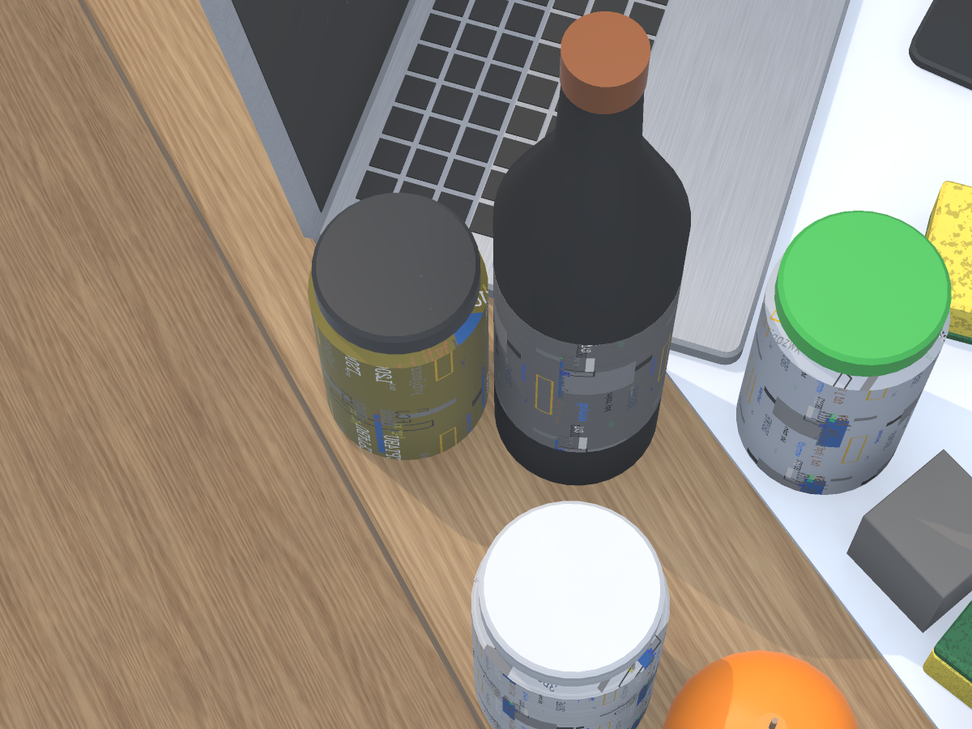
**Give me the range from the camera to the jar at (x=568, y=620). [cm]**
79.5

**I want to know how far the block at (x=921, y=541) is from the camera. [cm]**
88.6

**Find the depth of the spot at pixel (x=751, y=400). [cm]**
91.3

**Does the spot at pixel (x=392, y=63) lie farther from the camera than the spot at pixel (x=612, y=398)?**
Yes.

